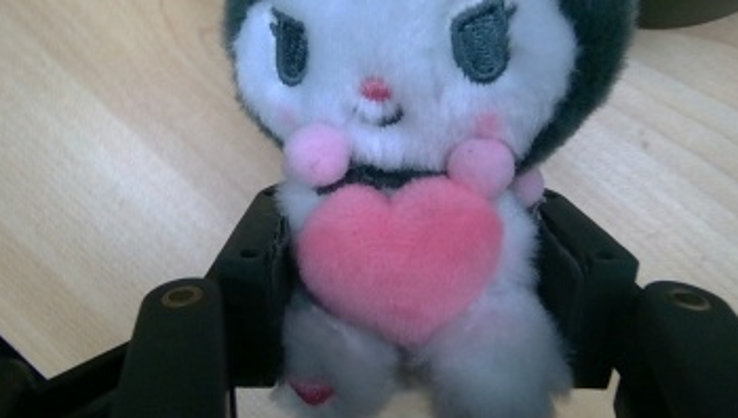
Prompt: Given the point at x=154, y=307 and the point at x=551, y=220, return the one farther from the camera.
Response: the point at x=551, y=220

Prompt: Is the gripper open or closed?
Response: The gripper is partly open, with its jaws on either side of a plush toy.

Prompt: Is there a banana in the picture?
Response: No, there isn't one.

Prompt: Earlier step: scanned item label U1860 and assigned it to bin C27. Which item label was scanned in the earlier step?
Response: The scanned item label was U1860.

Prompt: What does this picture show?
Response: A black-and-white plush character with a pink heart on its front sits between the black jaws of a gripper, above a light wood-grain surface.

